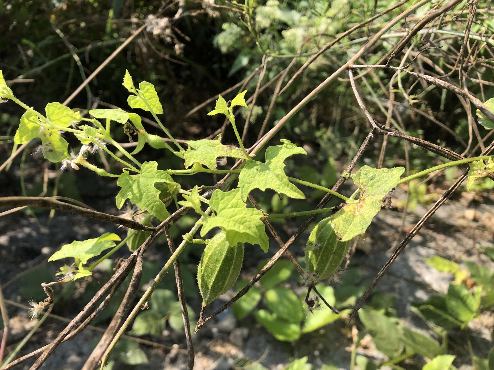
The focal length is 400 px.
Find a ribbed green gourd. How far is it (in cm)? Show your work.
Location: (219, 267)
Opposite edges: (205, 305), (225, 235)
Size in the image = sqrt((225 - 205)**2 + (305 - 235)**2) = 73 px
Real size ~ 5.4 cm
Depth = focal length * real size / size in the image = 400 * 5.4 / 73 = 29.6 cm
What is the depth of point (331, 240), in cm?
29.0
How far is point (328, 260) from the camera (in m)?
0.295
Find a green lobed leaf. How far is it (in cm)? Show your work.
Location: (366, 200)
Opposite edges: (339, 237), (387, 168)
Size in the image = sqrt((387 - 339)**2 + (237 - 168)**2) = 84 px
Real size ~ 5.5 cm
Depth = focal length * real size / size in the image = 400 * 5.5 / 84 = 26.2 cm
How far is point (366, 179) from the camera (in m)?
0.271
